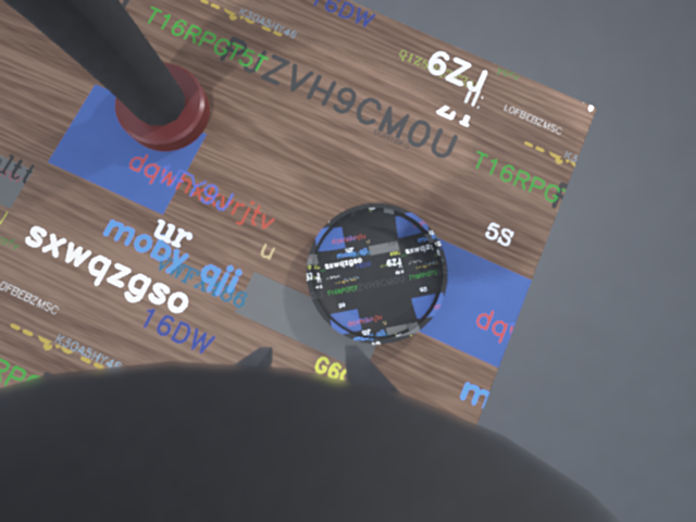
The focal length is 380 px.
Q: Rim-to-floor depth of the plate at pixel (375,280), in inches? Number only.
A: 0.6
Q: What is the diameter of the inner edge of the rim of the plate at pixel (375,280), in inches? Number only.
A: 5.1
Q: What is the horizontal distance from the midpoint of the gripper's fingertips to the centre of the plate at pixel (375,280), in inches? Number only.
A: 2.9
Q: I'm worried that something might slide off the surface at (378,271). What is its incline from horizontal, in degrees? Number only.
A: 0
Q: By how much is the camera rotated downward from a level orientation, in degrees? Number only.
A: 82
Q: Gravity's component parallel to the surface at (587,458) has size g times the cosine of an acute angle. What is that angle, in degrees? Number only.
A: 90
